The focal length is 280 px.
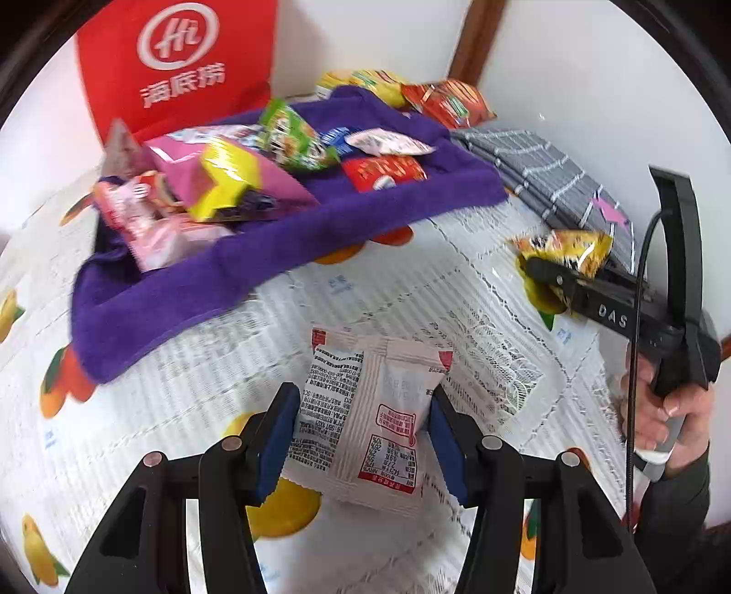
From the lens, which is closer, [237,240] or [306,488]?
[306,488]

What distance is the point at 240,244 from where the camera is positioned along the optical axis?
0.133 metres

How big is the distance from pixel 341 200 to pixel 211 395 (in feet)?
0.436

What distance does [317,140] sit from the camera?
0.194 meters

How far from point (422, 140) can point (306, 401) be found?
267 mm

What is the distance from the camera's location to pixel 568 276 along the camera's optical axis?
0.155m

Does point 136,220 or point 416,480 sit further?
point 136,220

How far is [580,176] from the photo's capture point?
32.8cm

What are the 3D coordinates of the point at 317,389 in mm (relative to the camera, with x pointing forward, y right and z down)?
(116, -19, 31)

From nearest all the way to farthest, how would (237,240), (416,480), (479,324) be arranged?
(416,480), (237,240), (479,324)

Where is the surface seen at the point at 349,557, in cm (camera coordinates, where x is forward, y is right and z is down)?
(9.5, -0.6, 11.2)

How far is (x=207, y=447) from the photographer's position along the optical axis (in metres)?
0.115

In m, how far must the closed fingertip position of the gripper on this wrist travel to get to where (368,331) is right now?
0.039

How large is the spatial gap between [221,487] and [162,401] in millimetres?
98

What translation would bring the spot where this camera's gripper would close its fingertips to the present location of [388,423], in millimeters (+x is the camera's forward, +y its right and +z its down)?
(-23, 11, 8)

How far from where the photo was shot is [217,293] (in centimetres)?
13.4

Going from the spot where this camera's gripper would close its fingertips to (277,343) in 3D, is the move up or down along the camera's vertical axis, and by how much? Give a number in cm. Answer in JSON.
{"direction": "up", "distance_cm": 2.1}

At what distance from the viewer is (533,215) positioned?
0.840 ft

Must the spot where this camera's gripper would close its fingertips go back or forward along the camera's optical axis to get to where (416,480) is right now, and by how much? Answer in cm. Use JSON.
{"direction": "back", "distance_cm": 2.8}

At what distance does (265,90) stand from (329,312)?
0.307 m

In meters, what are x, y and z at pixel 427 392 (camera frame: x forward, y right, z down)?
(0.112, 0.027, 0.031)

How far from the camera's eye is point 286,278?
16.8 cm

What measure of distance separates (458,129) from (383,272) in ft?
0.877

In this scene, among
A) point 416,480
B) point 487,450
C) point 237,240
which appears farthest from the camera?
point 237,240

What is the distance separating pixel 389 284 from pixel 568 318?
0.154 metres

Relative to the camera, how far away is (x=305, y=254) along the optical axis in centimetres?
16.5
